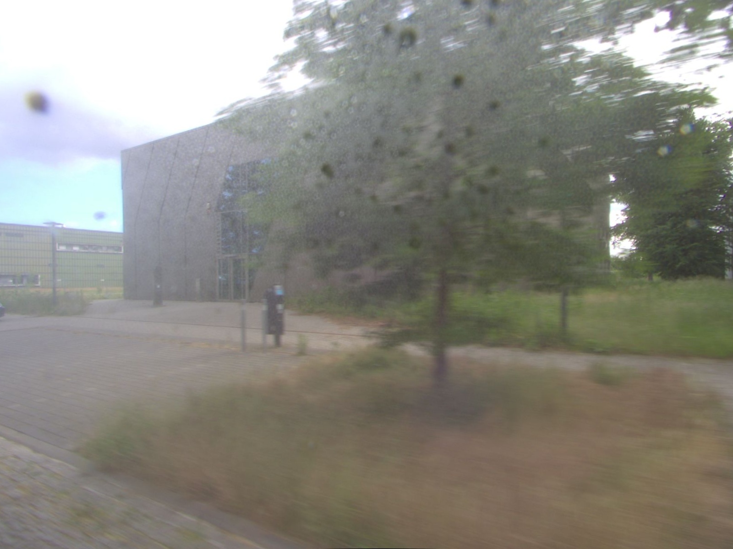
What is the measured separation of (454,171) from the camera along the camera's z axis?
5.11 meters

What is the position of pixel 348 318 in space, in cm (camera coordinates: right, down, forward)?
(-60, 143, 1499)

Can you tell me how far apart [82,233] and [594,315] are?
88.3 metres

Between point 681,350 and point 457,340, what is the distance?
6.09 metres

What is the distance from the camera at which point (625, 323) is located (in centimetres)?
889

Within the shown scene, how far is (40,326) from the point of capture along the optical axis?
16.0m

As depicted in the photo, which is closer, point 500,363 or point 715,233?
point 500,363

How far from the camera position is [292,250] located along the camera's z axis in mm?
4717

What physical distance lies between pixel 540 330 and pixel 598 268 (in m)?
4.21

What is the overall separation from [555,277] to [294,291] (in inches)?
723

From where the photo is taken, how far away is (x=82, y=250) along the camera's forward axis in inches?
3121

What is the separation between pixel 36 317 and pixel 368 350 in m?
18.3

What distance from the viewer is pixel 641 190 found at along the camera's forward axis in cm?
389

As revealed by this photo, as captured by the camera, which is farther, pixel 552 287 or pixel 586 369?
pixel 586 369

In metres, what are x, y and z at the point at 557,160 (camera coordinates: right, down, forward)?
(1.55, -0.89, 3.62)

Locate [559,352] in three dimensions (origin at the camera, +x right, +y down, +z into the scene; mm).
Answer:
(3676, 1433, 8466)

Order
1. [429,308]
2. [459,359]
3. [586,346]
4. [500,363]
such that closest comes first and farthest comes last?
1. [429,308]
2. [500,363]
3. [459,359]
4. [586,346]

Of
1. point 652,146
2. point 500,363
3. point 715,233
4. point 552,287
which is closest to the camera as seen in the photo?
point 652,146

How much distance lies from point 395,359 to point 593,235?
360cm

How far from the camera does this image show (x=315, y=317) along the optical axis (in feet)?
51.7

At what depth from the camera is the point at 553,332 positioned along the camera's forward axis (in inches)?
360

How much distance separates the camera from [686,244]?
129ft

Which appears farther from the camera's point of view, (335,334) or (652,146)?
(335,334)
